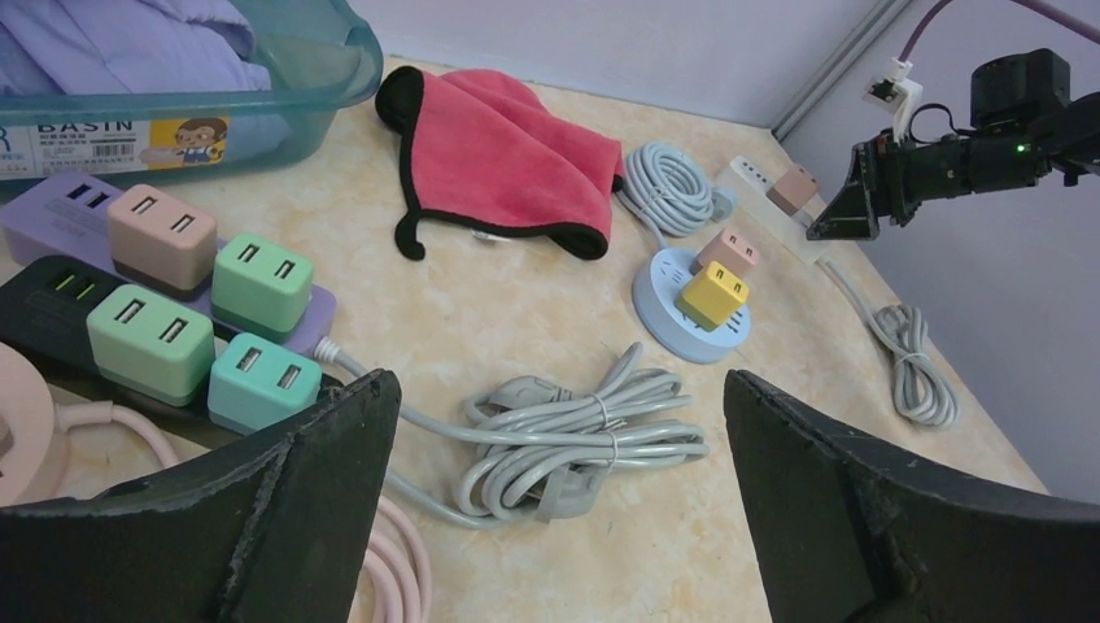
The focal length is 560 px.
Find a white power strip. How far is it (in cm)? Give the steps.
Pixel: (738, 175)
Edge pixels: (727, 166), (819, 257)
Span in pixels = sqrt((819 - 727)^2 + (257 - 166)^2) = 129 px
Real span ≈ 15.8 cm
Depth = focal length * real span / span in pixels = 560 * 15.8 / 129 = 68.6 cm
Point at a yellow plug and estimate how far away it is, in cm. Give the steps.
Pixel: (712, 297)
Edge pixels: (692, 320), (733, 274)
Span in pixels = sqrt((733 - 692)^2 + (320 - 274)^2) = 62 px
Real span ≈ 4.9 cm
Depth = focal length * real span / span in pixels = 560 * 4.9 / 62 = 44.3 cm
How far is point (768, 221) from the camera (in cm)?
68.5
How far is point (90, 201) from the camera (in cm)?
29.1
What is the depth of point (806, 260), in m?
0.688
